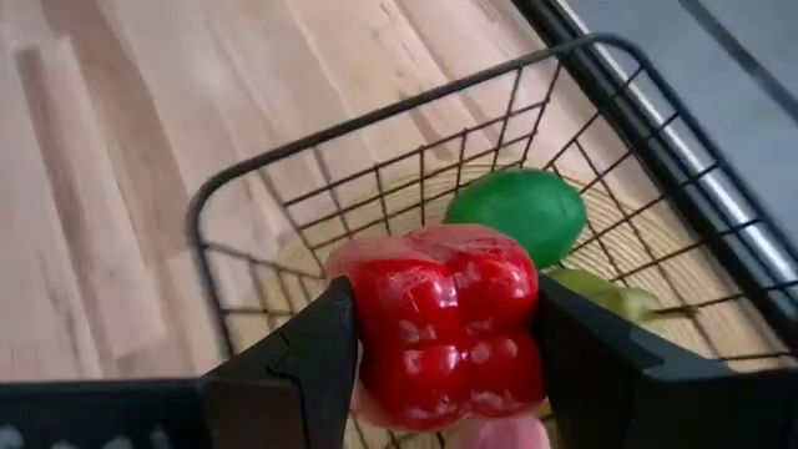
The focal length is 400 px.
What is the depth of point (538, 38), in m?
0.36
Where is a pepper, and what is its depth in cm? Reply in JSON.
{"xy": [444, 280], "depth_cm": 8.7}
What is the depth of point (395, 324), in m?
0.08
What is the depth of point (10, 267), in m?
0.28
